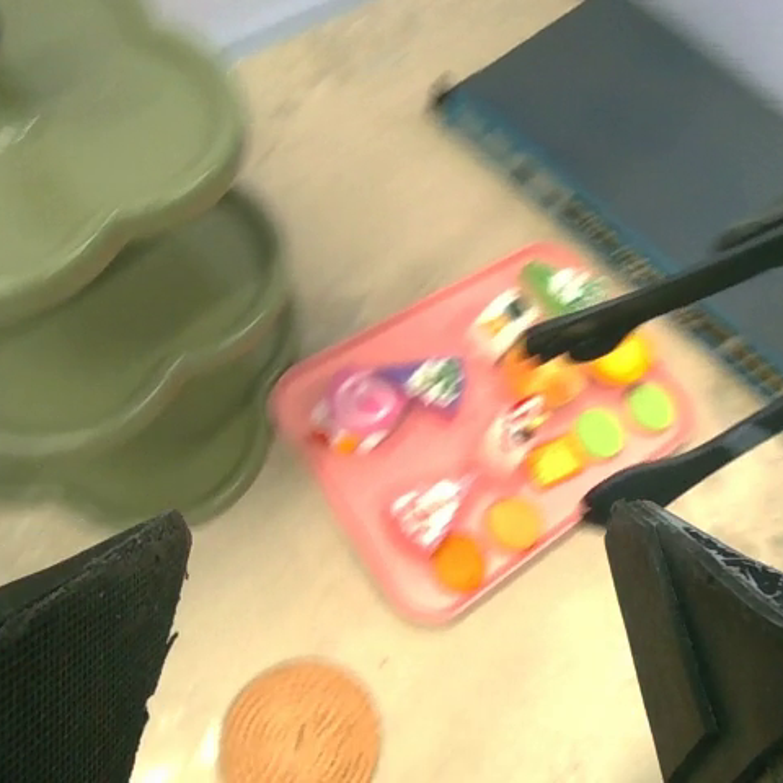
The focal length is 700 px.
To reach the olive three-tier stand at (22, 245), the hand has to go left.
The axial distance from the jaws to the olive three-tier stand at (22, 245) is 15.4 centimetres.
